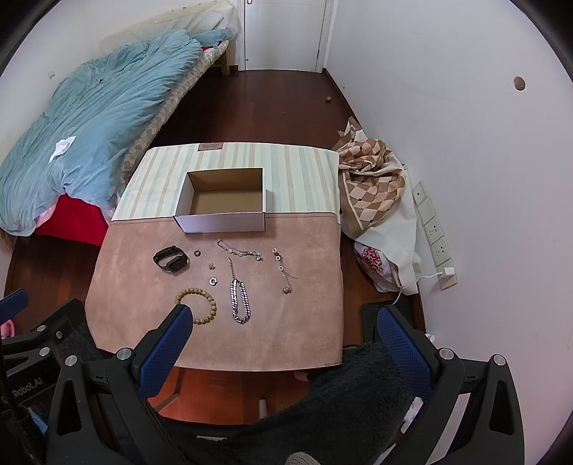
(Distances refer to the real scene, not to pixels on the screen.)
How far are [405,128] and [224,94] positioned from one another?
1.53 meters

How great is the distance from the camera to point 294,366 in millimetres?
344

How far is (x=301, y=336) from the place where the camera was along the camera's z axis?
370 mm

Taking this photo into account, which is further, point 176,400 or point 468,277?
point 176,400

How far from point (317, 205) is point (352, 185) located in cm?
44.9

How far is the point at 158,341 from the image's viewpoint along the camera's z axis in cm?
7.3

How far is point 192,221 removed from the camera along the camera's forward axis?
40.5 centimetres

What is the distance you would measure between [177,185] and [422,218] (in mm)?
877

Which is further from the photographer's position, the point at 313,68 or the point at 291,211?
the point at 313,68

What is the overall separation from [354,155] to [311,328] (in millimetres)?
757

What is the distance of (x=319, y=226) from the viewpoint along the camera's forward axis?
1.559ft

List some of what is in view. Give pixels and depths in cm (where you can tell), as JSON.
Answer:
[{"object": "empty open white cardboard box", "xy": [224, 200], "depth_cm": 48.8}, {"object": "thick silver chain", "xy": [239, 295]}, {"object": "wooden bead bracelet", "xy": [201, 300]}, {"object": "black wristband", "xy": [171, 259], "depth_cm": 41.5}]

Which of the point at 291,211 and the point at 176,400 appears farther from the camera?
the point at 176,400

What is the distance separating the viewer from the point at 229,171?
0.45 m

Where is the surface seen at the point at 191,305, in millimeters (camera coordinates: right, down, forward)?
(-177, 117, 379)

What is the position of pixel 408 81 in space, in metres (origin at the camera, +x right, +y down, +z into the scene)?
(0.571, -0.747, 0.691)

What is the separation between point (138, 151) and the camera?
0.61m

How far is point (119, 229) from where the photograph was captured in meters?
0.44
